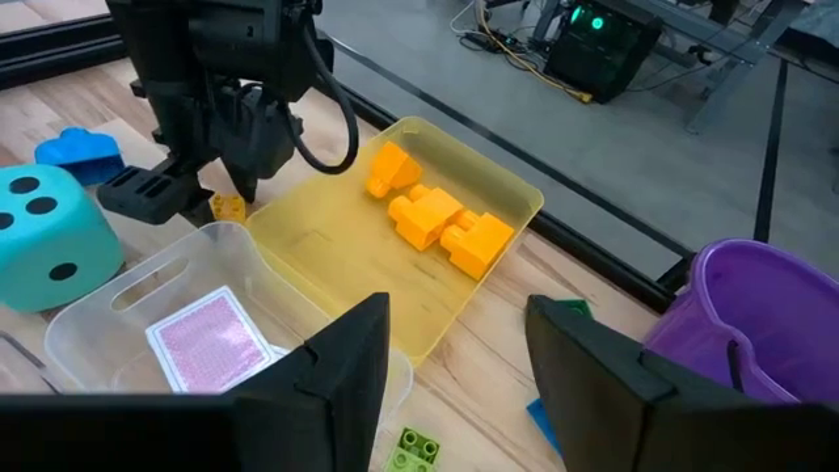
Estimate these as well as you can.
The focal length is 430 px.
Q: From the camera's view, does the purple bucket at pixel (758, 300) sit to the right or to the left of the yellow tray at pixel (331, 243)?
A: right
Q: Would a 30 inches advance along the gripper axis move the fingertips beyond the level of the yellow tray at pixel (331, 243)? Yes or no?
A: yes
